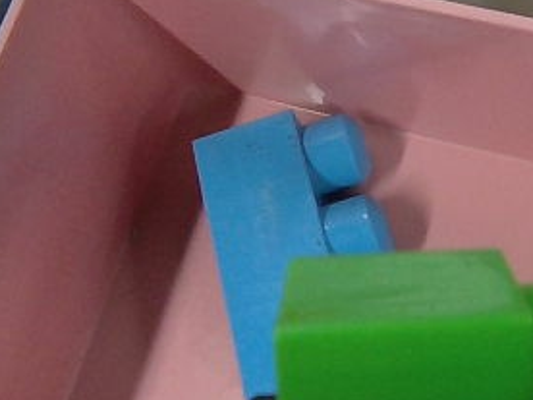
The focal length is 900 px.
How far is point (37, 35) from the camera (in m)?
0.279
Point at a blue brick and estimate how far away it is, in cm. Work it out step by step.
Position in the image: (269, 171)
Opposite edges: (219, 265), (387, 229)
Size in the image = sqrt((387 - 219)^2 + (265 - 229)^2) = 172 px
True size ≈ 5.8 cm
Distance from the camera = focal length * true size / size in the image = 900 * 5.8 / 172 = 30.3 cm
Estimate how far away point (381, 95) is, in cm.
31.6
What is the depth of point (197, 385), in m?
0.323
